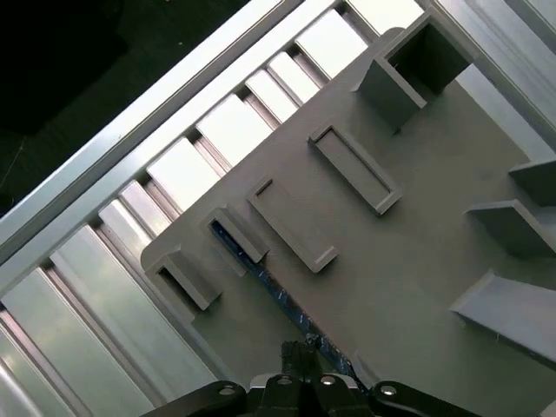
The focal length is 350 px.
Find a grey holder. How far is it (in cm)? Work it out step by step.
Pixel: (346, 155)
Edge pixels: (320, 129), (392, 205)
Apparent size = √((392 - 320)² + (205 - 129)²) = 105 px
Physical size ≈ 5.6 cm
Distance = focal length · physical size / apparent size = 350 · 5.6 / 105 = 18.7 cm
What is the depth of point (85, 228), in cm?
20.7
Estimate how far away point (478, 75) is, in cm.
20.3
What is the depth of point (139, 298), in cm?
20.5
